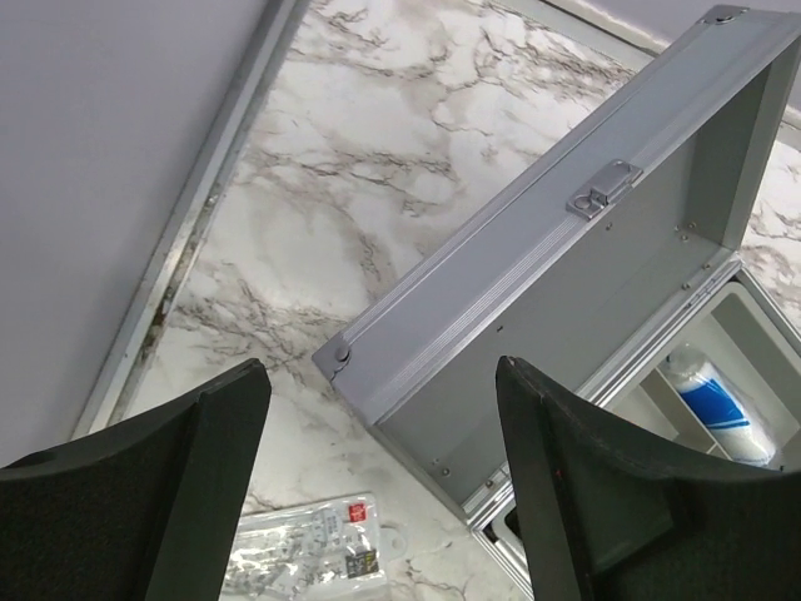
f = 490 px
> How much does the wrist need to advance for the fingertips to be even with the grey metal rectangular medicine kit? Tell me briefly.
Approximately 0.125 metres.
> to reach the grey metal rectangular medicine kit do the jaws go right?
Yes
